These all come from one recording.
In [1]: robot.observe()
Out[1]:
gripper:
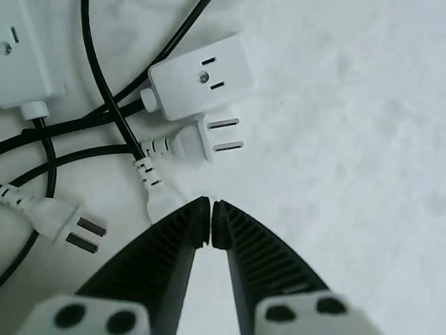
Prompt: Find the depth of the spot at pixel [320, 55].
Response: 174 mm

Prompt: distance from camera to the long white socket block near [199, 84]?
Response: 150 mm

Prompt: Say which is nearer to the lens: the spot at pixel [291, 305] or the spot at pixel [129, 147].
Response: The spot at pixel [291, 305]

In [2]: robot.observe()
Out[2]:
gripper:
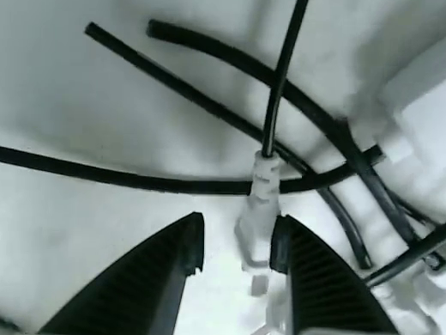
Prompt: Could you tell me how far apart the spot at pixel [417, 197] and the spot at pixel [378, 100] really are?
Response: 40 mm

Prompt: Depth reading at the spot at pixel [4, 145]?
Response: 129 mm

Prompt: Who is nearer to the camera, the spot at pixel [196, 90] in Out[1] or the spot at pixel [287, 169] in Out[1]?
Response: The spot at pixel [196, 90] in Out[1]

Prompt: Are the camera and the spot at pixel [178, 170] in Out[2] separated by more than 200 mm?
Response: No

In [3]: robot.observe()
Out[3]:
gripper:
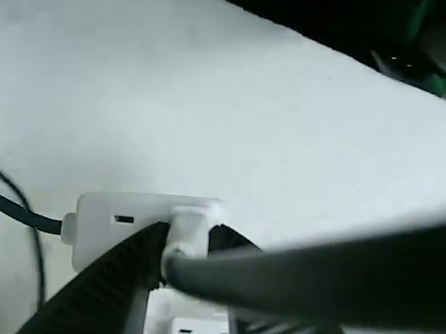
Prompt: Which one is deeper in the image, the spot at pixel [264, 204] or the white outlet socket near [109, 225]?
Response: The spot at pixel [264, 204]

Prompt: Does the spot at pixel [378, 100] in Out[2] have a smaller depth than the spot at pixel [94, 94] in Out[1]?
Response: Yes

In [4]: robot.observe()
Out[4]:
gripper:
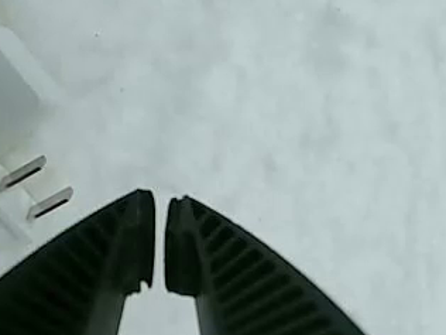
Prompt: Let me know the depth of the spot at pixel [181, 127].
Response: 195 mm

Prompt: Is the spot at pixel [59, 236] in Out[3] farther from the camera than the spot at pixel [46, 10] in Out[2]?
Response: Yes

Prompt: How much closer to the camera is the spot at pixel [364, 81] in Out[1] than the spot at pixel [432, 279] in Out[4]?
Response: 28 mm

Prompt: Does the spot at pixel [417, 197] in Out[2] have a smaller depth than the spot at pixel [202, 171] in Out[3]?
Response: Yes

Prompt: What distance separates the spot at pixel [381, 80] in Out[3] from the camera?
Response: 347 mm

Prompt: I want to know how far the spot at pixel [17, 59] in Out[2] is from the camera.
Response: 118 mm

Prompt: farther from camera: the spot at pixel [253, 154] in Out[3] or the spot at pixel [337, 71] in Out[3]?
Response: The spot at pixel [337, 71] in Out[3]

